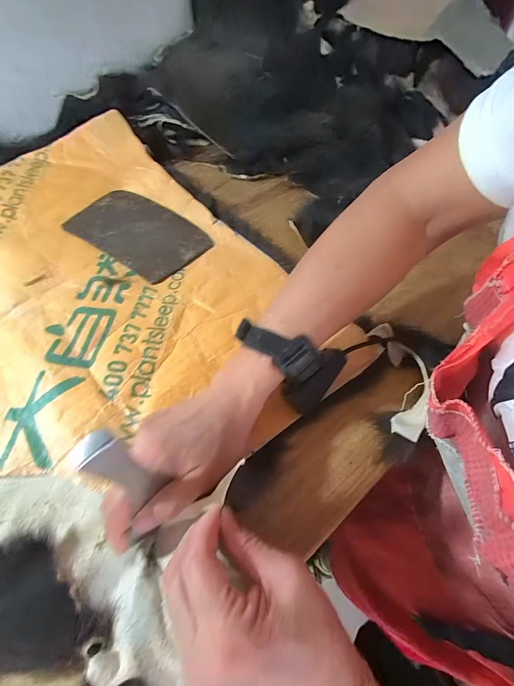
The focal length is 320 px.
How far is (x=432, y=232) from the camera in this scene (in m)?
0.27

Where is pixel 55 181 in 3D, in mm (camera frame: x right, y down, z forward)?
(-319, -255, 502)

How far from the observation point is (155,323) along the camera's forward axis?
369 millimetres

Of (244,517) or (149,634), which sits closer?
(149,634)

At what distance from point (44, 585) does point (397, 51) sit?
886 mm

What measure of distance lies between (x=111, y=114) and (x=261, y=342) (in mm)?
526

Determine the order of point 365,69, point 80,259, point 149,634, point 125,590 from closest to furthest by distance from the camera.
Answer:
point 149,634
point 125,590
point 80,259
point 365,69

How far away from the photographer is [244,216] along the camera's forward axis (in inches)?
19.80

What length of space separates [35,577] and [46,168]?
0.56 metres

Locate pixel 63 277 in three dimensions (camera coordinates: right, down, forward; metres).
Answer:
(-0.251, -0.085, 0.412)

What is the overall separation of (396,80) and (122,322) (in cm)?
66.4

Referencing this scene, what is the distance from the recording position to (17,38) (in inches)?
18.75

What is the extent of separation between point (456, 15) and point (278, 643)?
3.001 feet

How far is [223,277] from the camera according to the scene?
16.30 inches

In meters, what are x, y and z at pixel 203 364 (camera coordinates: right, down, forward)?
(-0.058, 0.023, 0.341)

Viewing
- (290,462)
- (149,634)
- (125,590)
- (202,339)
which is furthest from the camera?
(202,339)

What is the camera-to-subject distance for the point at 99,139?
52.7cm

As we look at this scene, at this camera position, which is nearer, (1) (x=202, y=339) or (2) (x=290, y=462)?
(2) (x=290, y=462)

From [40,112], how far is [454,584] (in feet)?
3.00

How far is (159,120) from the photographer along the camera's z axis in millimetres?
569

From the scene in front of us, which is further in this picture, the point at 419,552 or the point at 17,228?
the point at 17,228

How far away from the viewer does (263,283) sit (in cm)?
40.6

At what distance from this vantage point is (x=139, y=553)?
25.3cm
